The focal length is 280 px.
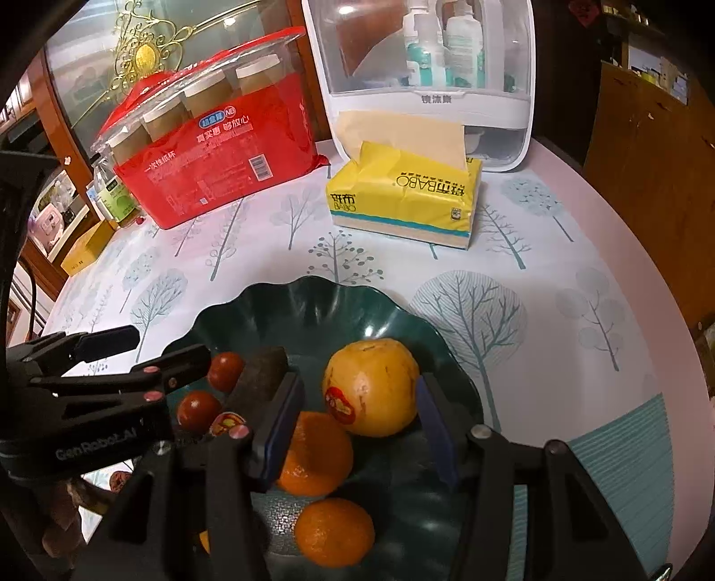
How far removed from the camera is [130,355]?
21.5 centimetres

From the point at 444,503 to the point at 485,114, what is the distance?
1.094ft

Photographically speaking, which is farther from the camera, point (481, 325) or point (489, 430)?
point (481, 325)

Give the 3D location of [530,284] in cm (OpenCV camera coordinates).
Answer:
(14.0, -1.9, 19.0)

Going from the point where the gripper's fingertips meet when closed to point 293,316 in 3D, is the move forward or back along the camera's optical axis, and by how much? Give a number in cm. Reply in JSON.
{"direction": "forward", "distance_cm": 6.1}

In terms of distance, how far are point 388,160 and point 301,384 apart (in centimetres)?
18.9

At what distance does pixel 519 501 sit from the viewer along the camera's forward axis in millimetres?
108

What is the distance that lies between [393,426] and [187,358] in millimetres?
107

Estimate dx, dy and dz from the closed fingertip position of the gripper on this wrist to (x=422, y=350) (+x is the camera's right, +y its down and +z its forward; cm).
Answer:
(3.6, -1.2, 2.4)

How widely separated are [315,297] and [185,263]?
0.683 feet

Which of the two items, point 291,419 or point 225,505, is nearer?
point 225,505

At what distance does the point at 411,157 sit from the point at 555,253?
0.523 ft

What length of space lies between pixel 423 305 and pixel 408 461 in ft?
0.361

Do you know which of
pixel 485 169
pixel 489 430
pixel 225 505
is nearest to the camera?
pixel 225 505

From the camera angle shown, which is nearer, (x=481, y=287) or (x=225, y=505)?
(x=225, y=505)

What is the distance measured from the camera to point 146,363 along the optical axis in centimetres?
9.4

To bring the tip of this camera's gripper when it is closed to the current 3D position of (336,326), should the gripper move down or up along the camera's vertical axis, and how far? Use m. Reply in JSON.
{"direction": "up", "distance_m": 0.024}

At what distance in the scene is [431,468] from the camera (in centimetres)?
12.1

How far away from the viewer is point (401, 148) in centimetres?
20.8

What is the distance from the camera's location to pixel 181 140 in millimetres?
235

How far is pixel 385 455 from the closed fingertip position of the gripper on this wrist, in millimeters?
48

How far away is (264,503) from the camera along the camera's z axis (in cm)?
12.6

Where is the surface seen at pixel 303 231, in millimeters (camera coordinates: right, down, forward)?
(-57, -77, 269)

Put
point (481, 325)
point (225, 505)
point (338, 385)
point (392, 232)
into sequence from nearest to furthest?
point (225, 505)
point (338, 385)
point (481, 325)
point (392, 232)

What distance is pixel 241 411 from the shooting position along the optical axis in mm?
126

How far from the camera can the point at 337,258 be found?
237 mm

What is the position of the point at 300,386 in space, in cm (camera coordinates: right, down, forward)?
(-2.5, 3.4, 11.1)
